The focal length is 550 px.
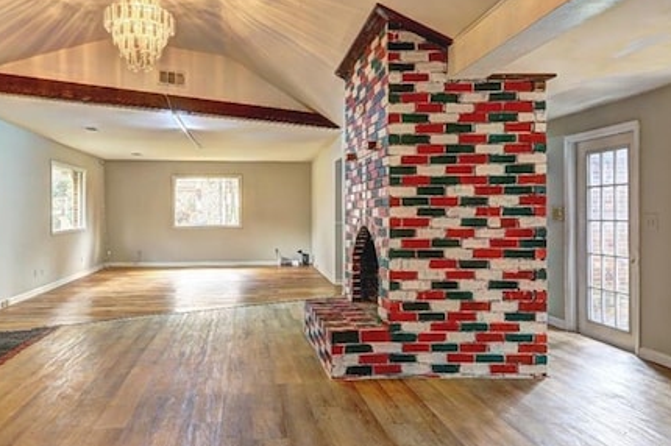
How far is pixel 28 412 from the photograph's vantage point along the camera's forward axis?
10.2 ft

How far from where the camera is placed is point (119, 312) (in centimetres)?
623

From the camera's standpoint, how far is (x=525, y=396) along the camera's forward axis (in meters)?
3.51

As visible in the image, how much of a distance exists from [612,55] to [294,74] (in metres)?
3.02

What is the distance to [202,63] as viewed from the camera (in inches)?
239

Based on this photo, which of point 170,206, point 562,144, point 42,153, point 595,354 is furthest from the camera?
point 170,206

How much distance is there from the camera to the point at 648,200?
4628 mm

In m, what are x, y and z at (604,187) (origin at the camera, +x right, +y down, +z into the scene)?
(2.45, -0.32, 5.21)

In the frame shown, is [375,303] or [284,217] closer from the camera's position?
[375,303]

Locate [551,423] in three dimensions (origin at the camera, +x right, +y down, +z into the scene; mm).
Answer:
(1167, 1088, 3090)

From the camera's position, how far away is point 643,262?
468cm

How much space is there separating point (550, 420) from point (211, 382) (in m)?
2.09

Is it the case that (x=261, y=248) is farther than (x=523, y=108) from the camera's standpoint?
Yes

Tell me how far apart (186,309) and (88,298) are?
1.78 meters

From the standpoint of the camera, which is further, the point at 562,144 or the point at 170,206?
the point at 170,206

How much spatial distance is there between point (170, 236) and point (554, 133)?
830cm

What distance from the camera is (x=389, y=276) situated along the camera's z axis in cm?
381

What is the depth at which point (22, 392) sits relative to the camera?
3.45m

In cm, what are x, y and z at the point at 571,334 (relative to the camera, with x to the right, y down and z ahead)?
(224, 106, 543)

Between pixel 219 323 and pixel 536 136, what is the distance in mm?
3531

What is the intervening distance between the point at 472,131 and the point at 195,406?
100 inches

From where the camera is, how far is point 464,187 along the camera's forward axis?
3870 millimetres

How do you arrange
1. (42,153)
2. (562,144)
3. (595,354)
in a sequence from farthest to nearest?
(42,153)
(562,144)
(595,354)
